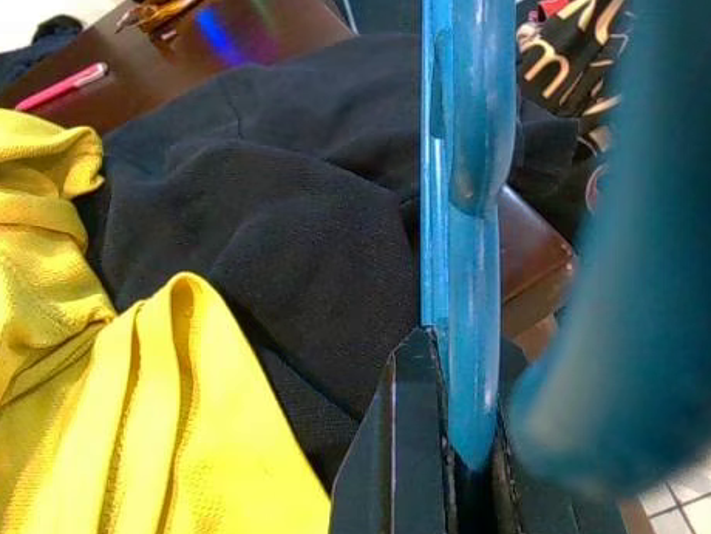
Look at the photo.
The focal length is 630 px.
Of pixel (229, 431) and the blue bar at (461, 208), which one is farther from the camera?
pixel (229, 431)

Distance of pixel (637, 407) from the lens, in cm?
approx. 6.8 cm

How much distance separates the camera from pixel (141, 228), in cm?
approx. 25.3 cm

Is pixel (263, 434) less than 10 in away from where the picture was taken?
yes

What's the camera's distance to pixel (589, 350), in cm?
approx. 7.1 cm

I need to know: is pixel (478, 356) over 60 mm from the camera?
yes

